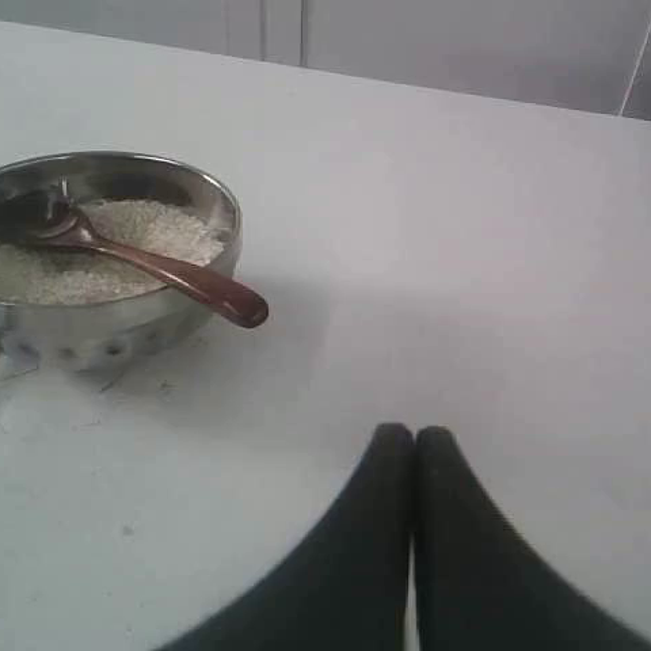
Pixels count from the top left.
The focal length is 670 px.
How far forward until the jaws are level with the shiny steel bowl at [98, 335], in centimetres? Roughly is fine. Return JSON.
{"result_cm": 18}
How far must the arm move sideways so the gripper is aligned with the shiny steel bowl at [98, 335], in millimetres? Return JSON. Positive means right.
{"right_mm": -142}
